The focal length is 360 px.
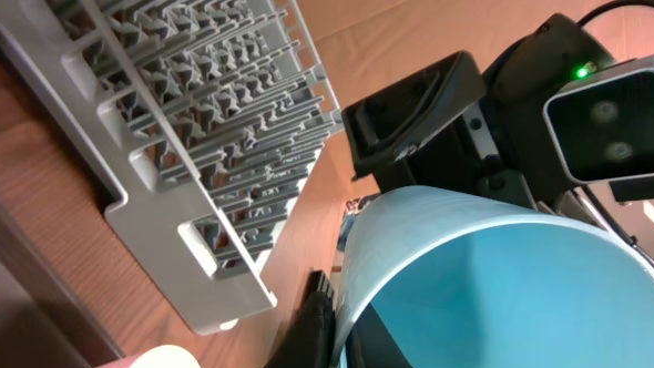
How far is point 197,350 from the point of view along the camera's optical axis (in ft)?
1.20

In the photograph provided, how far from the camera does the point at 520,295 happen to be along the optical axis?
0.11 metres

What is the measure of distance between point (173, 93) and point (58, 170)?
6.58 inches

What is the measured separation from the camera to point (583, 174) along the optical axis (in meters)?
0.16

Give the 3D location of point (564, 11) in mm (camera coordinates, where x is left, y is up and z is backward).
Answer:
(-456, 331, -674)

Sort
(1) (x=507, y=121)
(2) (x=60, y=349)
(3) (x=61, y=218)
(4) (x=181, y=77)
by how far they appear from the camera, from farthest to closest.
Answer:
1. (4) (x=181, y=77)
2. (3) (x=61, y=218)
3. (2) (x=60, y=349)
4. (1) (x=507, y=121)

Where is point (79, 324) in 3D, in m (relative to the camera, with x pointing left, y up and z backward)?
(0.180, -0.102, -0.262)

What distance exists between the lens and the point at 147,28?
413mm

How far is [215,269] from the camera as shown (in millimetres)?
332

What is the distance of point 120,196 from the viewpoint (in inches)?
11.80

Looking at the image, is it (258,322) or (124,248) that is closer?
(124,248)

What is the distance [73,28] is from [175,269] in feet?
0.67

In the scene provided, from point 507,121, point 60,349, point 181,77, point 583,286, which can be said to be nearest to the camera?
point 583,286

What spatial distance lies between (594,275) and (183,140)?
1.337ft

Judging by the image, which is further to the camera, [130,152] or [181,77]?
[181,77]

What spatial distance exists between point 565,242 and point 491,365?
5.4 centimetres

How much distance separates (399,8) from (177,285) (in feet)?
2.15

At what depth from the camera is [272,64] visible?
684 mm

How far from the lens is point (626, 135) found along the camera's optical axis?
0.14 meters

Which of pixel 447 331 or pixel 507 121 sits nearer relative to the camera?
pixel 447 331

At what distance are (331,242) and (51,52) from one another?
1.996 feet

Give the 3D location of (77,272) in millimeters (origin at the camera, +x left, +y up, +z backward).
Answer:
(192, -68, -279)

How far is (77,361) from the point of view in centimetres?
25.9
